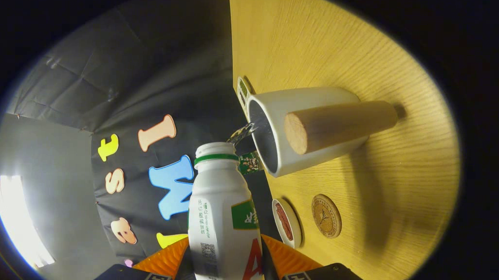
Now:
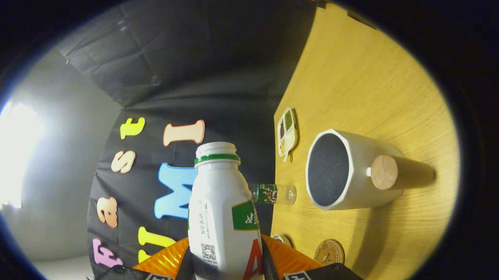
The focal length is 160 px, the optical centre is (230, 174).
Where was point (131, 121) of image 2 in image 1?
[105, 142]
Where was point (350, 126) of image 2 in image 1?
[294, 79]
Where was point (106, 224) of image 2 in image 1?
[128, 243]
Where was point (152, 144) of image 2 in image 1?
[133, 155]
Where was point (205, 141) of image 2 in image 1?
[179, 134]
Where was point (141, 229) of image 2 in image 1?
[158, 235]
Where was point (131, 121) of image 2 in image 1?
[105, 141]
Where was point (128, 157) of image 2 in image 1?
[118, 175]
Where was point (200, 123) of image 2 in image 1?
[167, 118]
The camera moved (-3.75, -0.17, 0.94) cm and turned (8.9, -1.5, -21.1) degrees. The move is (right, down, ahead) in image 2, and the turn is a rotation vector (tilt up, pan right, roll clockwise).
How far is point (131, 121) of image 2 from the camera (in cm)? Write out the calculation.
Match in image 1: (105, 141)
Lens distortion: too large to triangulate
Estimated depth: about 102.2 cm
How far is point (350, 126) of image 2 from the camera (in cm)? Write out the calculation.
Match in image 1: (294, 79)
Lens distortion: too large to triangulate
Estimated depth: about 17.6 cm
